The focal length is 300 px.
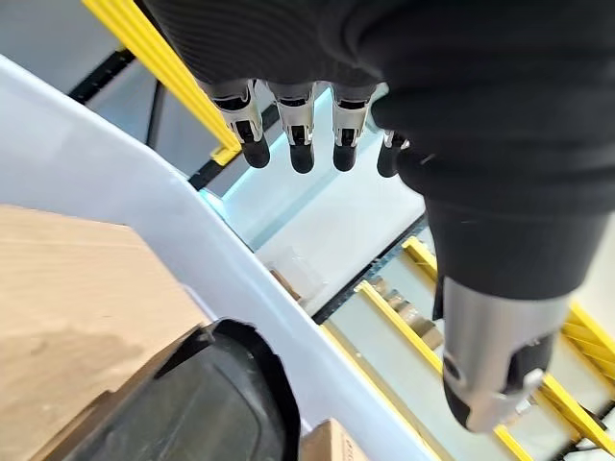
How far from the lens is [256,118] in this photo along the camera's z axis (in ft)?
0.518

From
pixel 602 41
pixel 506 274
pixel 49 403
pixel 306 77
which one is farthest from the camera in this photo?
pixel 49 403

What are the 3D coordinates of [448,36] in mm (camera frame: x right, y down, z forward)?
(20, -32, 45)

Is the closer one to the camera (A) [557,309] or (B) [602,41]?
(B) [602,41]

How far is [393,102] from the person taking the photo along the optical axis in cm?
5.9

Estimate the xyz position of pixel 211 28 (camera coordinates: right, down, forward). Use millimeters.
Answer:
(-25, -54, 74)

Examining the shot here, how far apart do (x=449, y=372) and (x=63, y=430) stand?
170 millimetres

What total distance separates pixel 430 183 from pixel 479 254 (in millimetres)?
17

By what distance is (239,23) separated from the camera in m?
0.070

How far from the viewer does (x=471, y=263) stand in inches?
2.47

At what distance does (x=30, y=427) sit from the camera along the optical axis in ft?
0.419

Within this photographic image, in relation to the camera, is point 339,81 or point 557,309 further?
point 339,81

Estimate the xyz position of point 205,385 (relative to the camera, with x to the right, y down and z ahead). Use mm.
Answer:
(-71, 90, 197)

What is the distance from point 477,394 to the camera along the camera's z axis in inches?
3.04

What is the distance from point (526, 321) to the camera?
62mm

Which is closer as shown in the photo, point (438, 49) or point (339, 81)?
point (438, 49)

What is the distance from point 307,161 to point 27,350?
0.185 metres

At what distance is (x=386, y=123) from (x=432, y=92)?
12mm

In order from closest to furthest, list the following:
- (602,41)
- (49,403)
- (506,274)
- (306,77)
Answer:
(602,41)
(506,274)
(306,77)
(49,403)

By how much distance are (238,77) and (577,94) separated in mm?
83

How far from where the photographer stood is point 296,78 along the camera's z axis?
8.7 centimetres

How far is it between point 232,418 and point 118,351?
0.276 ft

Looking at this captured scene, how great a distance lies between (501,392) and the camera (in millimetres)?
74
